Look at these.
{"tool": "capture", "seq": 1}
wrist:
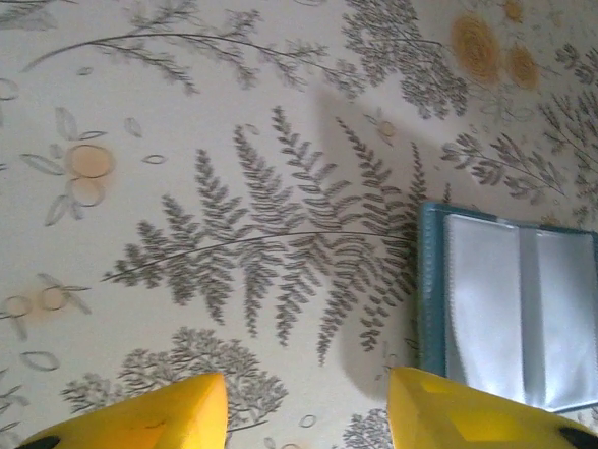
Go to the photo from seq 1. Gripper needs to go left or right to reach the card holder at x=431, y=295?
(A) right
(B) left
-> (A) right
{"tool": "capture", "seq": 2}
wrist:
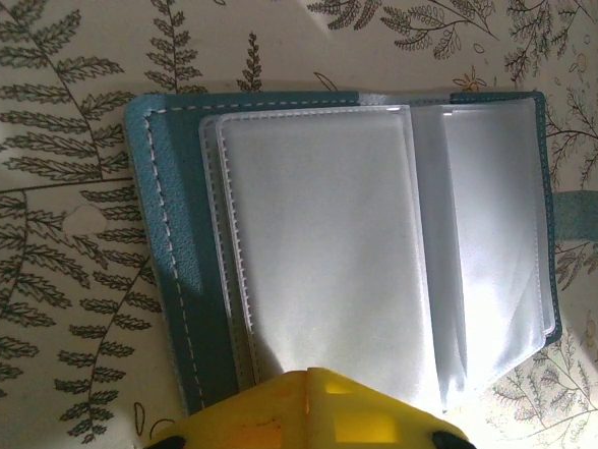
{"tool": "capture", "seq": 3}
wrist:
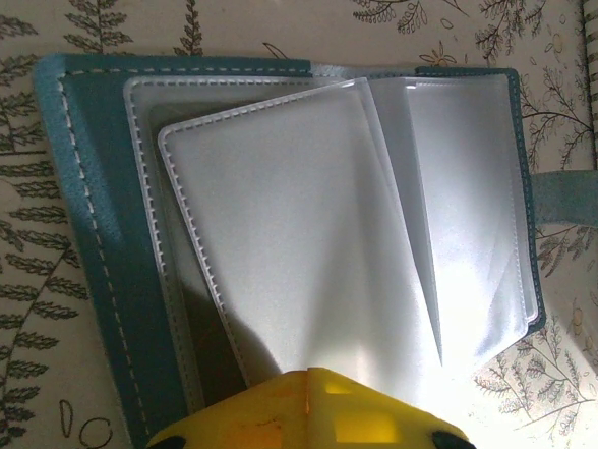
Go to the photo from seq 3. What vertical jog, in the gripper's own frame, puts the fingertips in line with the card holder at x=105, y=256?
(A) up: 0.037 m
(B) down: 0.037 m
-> (A) up: 0.037 m
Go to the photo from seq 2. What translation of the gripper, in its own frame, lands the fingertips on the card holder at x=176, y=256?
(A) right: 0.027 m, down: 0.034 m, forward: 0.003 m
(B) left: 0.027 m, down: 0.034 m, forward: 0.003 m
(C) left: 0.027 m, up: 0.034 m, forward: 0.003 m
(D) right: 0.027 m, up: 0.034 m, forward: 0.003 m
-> (C) left: 0.027 m, up: 0.034 m, forward: 0.003 m
